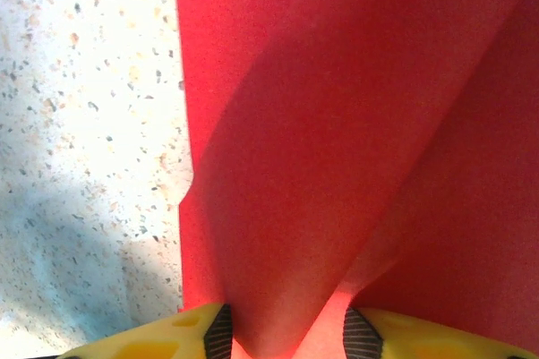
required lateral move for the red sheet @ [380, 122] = right
